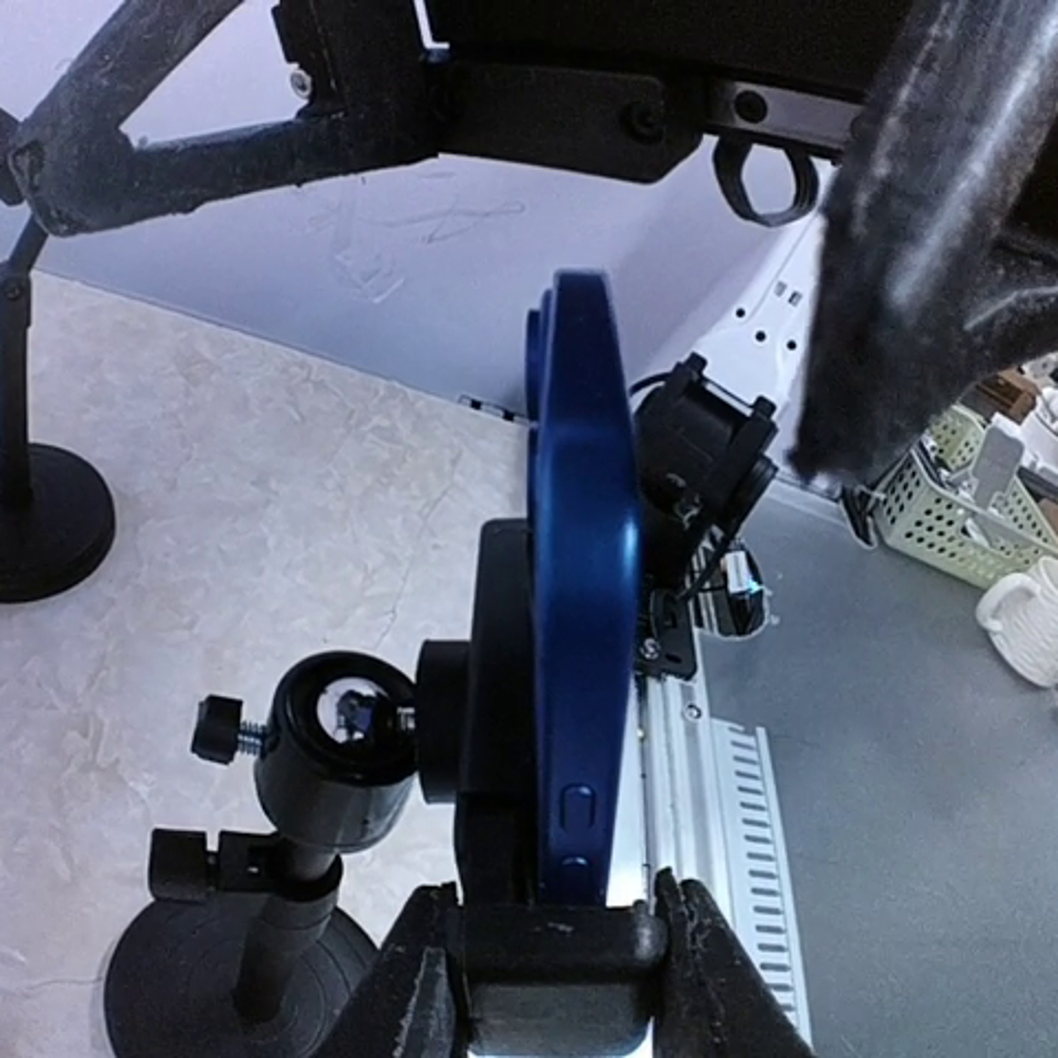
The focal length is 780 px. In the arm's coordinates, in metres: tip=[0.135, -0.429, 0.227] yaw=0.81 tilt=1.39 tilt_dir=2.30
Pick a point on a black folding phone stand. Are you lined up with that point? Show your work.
Black folding phone stand: pixel (18, 519)
Spot straight below the gripper: (556, 915)
Error right in the picture ≈ -0.218 m
Error up in the picture ≈ 0.235 m
Picture right, in the arm's axes = (cos(yaw), sin(yaw)) = (cos(0.81), sin(0.81)) = (0.689, 0.724)
Picture up, in the arm's axes = (-sin(yaw), cos(yaw)) = (-0.724, 0.689)
Move = error right × picture right + error up × picture up = -0.218 × (0.689, 0.724) + 0.235 × (-0.724, 0.689) = (-0.320, 0.004) m
Goal = tip + move = (0.135, -0.429) + (-0.320, 0.004) = (-0.185, -0.425) m
Length of the move = √((-0.320)² + 0.004²) = 0.320 m
Lined up (within 0.02 m)? 0.320 ≥ 0.02, so no
